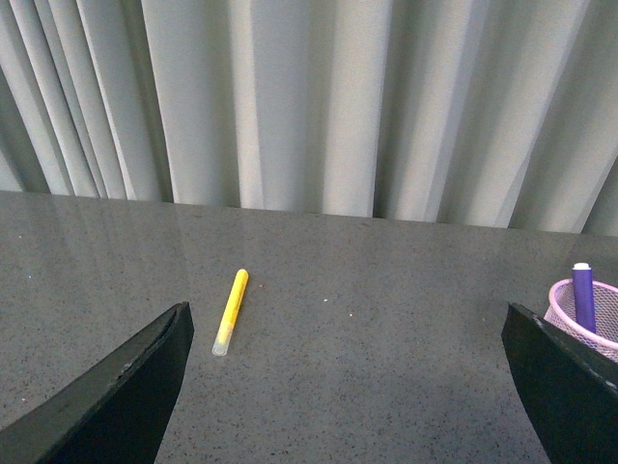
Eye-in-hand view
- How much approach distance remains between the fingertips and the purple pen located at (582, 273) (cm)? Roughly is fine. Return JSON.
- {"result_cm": 22}
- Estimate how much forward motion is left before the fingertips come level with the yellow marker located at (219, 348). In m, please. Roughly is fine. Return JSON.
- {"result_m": 0.22}
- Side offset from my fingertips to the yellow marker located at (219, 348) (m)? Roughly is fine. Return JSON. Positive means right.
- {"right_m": -0.10}
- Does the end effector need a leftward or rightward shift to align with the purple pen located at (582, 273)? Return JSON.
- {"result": "right"}
